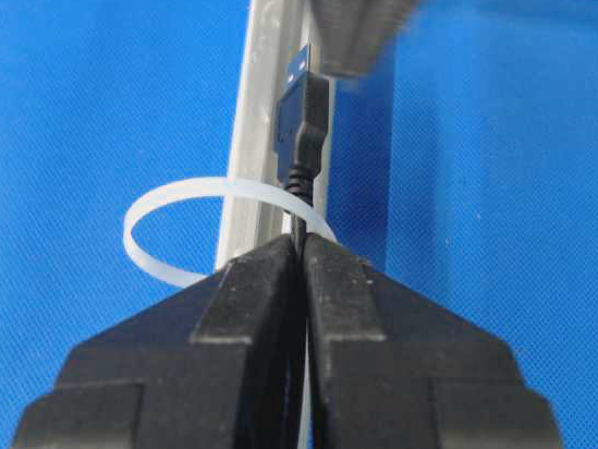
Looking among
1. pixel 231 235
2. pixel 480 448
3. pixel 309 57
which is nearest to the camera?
pixel 480 448

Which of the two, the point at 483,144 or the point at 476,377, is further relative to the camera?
the point at 483,144

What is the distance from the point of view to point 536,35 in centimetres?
27.5

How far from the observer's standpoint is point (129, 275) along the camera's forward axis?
0.746 feet

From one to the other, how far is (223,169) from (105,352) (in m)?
0.171

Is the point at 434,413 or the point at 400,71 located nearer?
the point at 434,413

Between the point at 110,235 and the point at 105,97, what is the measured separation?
0.054 m

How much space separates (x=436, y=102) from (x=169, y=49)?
0.330 ft

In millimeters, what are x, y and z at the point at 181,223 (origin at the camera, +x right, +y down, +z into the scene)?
(-39, 0, 235)

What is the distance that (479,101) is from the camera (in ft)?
0.859

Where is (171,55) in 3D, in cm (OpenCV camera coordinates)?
(-4.7, -6.3, 26.2)

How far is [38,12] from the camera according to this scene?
266 mm

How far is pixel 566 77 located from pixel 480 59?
33 mm

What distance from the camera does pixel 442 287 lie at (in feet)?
0.762

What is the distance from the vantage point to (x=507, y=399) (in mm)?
70

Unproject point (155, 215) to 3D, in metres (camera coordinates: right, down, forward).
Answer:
(-0.048, -0.003, 0.236)

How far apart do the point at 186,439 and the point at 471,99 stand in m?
0.221

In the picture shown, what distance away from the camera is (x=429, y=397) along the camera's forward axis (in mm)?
71

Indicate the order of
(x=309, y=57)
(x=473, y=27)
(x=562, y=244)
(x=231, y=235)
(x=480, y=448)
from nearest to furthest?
(x=480, y=448) → (x=309, y=57) → (x=231, y=235) → (x=562, y=244) → (x=473, y=27)

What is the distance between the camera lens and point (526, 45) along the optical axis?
27.3 cm

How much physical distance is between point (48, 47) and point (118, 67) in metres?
0.027

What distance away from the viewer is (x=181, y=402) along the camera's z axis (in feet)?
0.225
